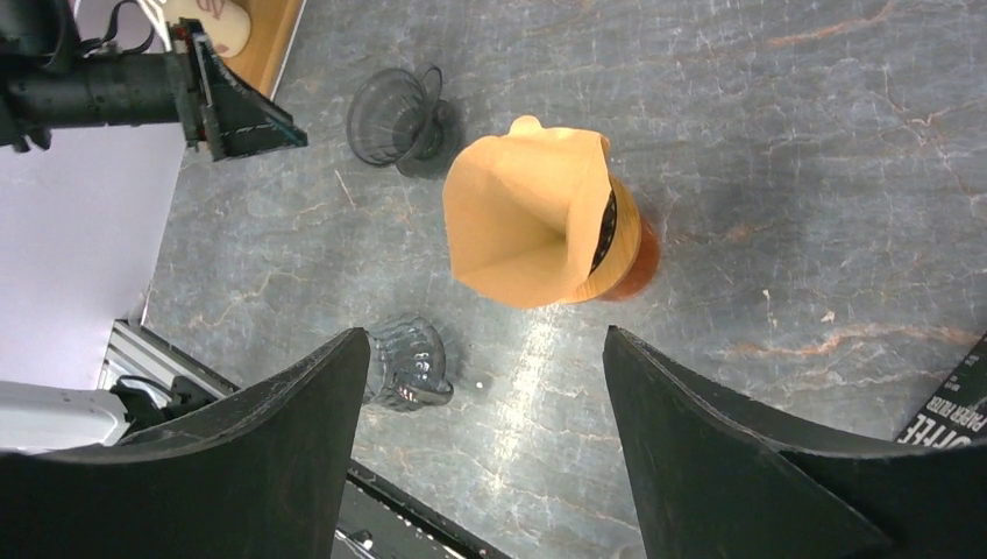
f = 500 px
1. how far the tan paper coffee filter at pixel [525, 195] from gripper fingers
(in cm) Leave out the unit.
20.6
